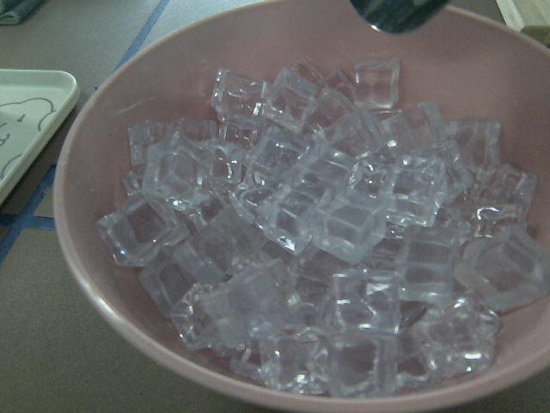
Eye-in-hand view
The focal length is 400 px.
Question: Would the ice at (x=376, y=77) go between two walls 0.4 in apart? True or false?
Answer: false

